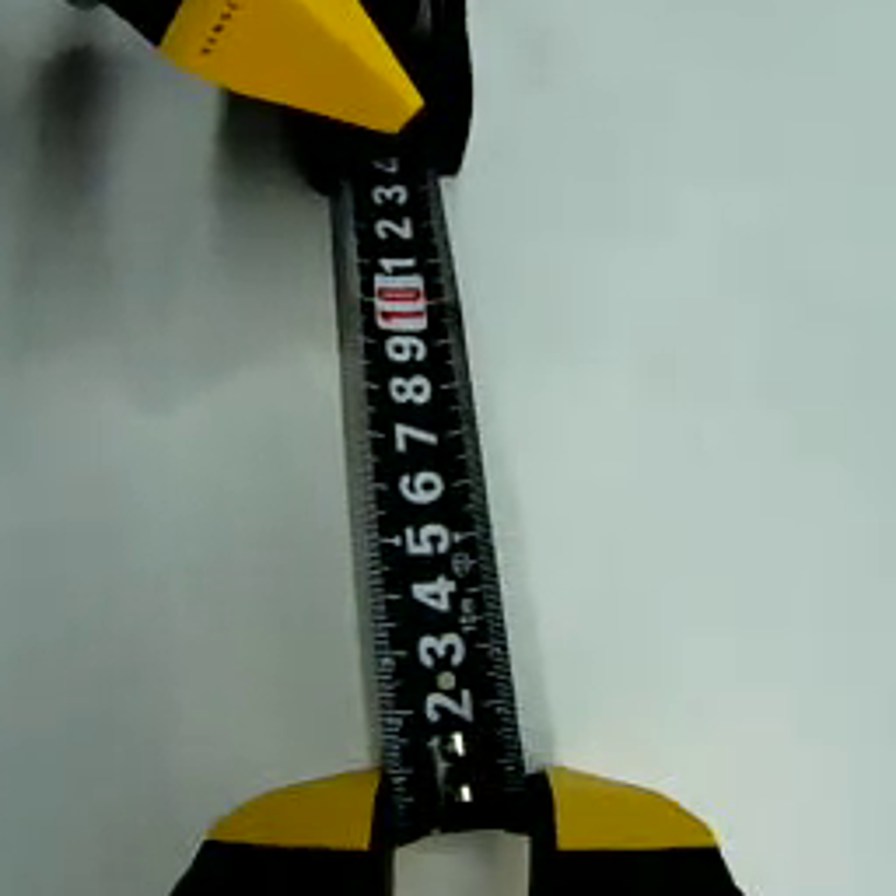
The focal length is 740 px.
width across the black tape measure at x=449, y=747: 2.2cm
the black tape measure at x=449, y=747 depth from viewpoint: 10.8cm
